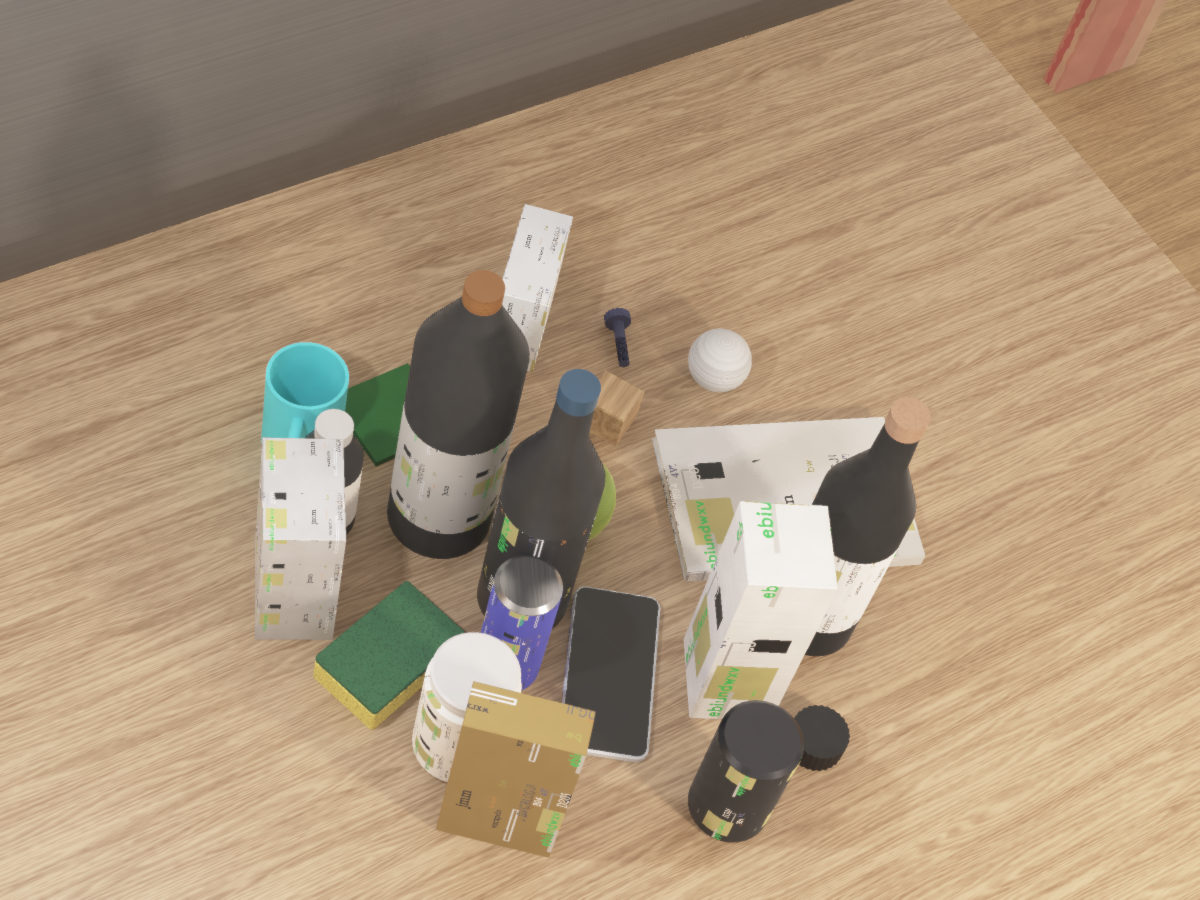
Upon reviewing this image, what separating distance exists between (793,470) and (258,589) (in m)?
0.493

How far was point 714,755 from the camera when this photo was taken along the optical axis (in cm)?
162.9

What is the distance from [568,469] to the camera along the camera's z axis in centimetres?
160.1

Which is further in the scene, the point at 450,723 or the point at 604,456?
the point at 604,456

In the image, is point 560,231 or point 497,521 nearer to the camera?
point 497,521

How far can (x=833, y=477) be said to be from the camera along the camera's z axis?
5.475 ft

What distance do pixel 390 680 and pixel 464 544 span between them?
0.495 feet

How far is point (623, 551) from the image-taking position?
1837 millimetres

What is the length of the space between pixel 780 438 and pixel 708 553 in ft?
0.470

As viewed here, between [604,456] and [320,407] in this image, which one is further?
[604,456]

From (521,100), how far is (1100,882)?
960 millimetres

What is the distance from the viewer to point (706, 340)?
1914mm

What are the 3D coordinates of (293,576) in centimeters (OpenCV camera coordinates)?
(-23.4, 9.6, 165.5)

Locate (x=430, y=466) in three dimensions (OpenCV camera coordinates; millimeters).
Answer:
(-132, 13, 1696)

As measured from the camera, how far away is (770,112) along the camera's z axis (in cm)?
215.5

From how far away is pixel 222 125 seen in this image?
1.968 m

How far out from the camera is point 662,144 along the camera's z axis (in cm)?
210.6
